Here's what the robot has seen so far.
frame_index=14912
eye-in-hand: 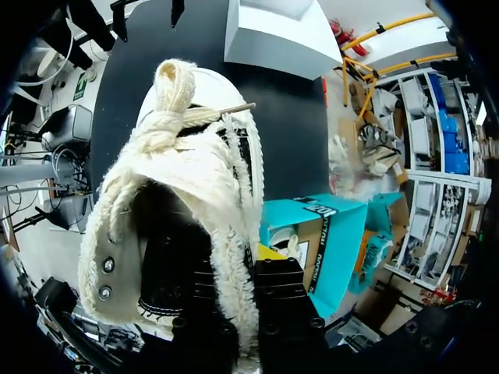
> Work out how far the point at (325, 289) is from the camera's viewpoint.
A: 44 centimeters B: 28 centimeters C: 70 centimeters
A: 44 centimeters
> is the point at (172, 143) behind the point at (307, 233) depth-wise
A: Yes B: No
B: No
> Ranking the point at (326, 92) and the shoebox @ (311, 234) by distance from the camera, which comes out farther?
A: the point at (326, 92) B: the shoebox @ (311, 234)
A: the point at (326, 92)
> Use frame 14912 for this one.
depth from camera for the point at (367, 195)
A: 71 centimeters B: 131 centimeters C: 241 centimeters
B: 131 centimeters
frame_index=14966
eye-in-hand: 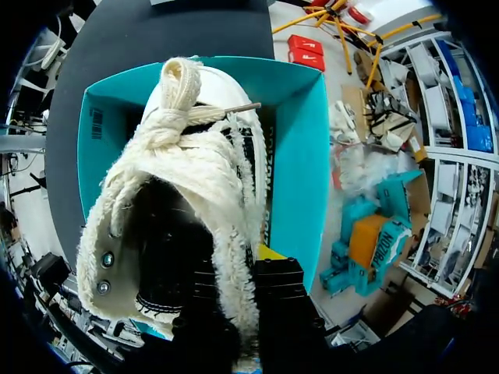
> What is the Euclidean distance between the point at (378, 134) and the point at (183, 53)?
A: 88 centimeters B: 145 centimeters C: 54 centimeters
B: 145 centimeters
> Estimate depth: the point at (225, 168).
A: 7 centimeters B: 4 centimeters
A: 7 centimeters
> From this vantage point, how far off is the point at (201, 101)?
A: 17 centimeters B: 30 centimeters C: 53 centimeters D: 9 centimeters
D: 9 centimeters
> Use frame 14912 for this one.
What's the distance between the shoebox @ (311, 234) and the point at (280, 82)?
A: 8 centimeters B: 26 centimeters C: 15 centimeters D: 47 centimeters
D: 47 centimeters
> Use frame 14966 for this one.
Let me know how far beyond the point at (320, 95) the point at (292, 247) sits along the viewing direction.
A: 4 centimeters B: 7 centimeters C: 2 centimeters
B: 7 centimeters
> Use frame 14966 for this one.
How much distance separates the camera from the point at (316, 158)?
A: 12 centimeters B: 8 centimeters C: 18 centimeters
C: 18 centimeters
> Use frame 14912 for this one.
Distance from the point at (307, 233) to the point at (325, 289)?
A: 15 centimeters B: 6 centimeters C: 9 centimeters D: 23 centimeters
D: 23 centimeters
